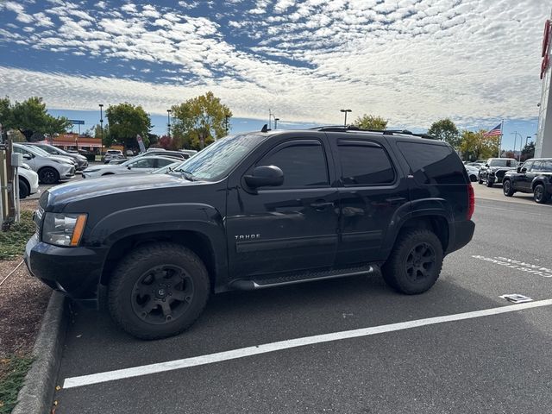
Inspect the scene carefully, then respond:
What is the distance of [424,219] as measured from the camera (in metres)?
4.84

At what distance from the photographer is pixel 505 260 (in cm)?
640

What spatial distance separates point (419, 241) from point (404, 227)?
229 millimetres

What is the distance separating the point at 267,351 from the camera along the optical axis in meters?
3.30

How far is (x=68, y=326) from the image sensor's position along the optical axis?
144 inches

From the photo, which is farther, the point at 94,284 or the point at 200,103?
the point at 200,103

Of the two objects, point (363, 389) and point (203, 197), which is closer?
point (363, 389)

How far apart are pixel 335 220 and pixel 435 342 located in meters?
1.41

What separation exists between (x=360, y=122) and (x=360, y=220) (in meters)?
62.9

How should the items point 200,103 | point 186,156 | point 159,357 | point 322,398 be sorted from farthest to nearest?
point 200,103 → point 186,156 → point 159,357 → point 322,398

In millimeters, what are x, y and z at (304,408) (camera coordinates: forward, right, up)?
(2582, 178, -1281)

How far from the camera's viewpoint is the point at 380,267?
15.4ft

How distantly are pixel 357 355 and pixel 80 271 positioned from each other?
227 cm

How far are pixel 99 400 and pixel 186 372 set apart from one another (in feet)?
1.97

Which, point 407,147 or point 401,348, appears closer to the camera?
point 401,348

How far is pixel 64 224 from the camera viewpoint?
3148mm

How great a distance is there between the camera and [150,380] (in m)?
2.85

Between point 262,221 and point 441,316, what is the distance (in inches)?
82.2

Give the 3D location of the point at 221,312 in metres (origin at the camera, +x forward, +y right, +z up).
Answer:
(4.08, -0.55, -1.06)

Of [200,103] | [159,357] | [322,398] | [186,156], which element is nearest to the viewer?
[322,398]

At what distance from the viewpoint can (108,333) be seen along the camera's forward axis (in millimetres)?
3543

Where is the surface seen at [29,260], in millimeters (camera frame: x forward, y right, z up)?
(3316, -2012, -440)

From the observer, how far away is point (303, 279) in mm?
3979
